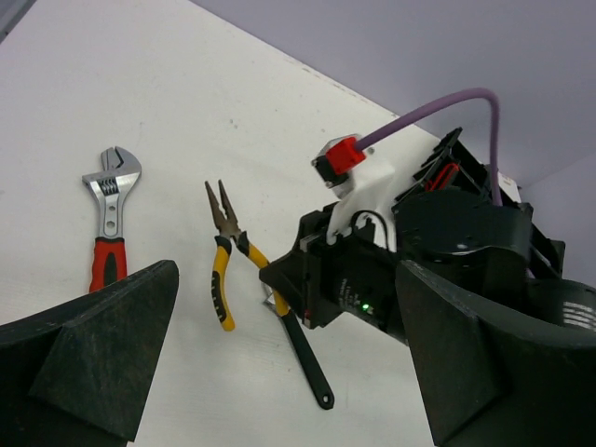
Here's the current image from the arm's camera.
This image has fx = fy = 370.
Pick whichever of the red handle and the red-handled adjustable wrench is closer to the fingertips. Of the red handle and the red-handled adjustable wrench, the manipulator's fingertips sit nearer to the red handle.
